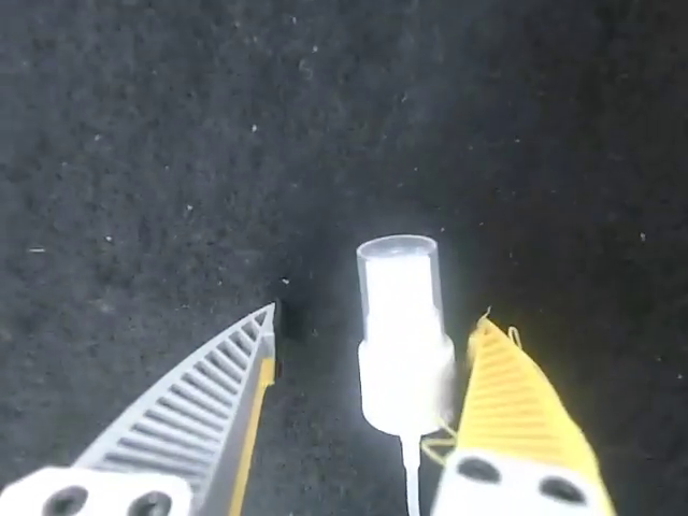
Prompt: From the camera's point of view, is point (x=585, y=259) more than 0.2 meters away? Yes or no?
Response: No

Prompt: From where this photo was taken, how far away is point (x=65, y=172)? Tell me briefly.
Response: The depth is 0.136 meters.

Prompt: Depth of point (x=117, y=170) from the viewer? Tell me briefly.
Response: It's about 0.135 meters away.

Prompt: Point (x=585, y=259) and point (x=117, y=170): distance? Tell me briefly.
Response: Just about 0.133 meters.

